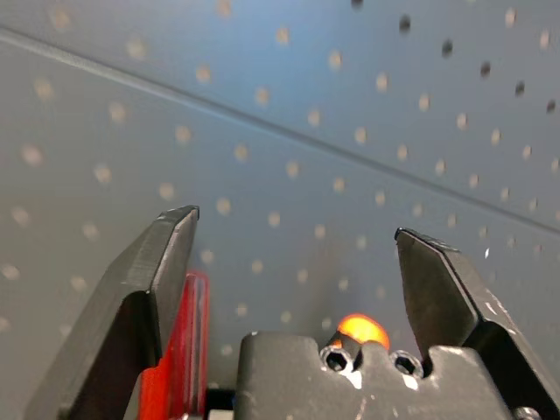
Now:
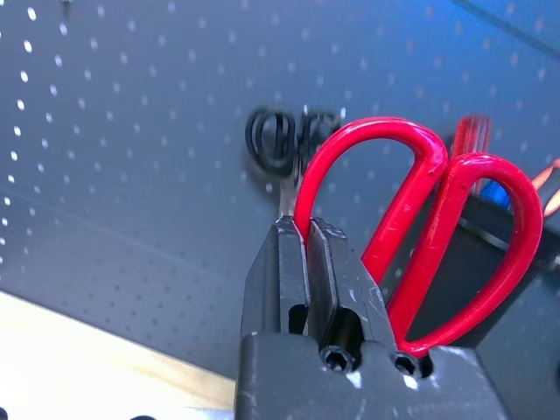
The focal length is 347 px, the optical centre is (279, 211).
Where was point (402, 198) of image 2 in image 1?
moved
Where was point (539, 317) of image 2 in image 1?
out of view
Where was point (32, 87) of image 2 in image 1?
out of view
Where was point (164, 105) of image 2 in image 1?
out of view
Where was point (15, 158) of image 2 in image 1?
out of view
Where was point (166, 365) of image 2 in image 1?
out of view
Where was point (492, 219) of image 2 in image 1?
out of view
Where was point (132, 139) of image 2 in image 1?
out of view
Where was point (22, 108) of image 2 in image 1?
out of view
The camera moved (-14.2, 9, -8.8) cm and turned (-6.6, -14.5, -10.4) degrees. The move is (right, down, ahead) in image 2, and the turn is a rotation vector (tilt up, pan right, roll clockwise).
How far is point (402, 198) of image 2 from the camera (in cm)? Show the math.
In image 1: it moved, so can't triangulate
Estimated depth: about 10.9 cm
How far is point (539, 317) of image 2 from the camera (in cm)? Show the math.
In image 1: out of view, so can't triangulate
Estimated depth: about 31.7 cm
